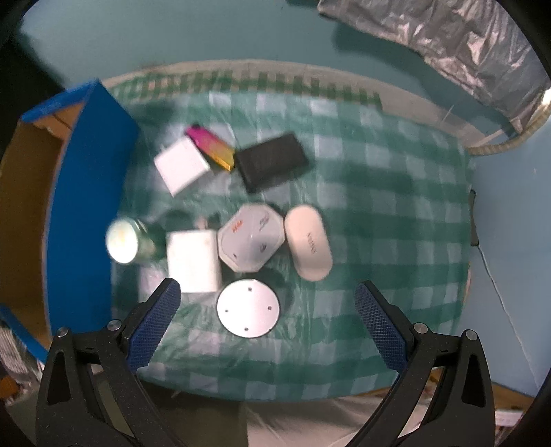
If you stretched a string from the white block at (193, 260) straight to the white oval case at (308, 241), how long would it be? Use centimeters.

10.6 centimeters

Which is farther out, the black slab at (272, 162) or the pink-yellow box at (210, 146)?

The pink-yellow box

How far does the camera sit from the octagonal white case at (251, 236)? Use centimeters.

19.5 centimeters

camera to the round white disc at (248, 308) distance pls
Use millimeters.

179 millimeters

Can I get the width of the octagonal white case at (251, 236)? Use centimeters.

6.8 centimeters

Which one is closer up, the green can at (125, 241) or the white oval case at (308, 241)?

The green can

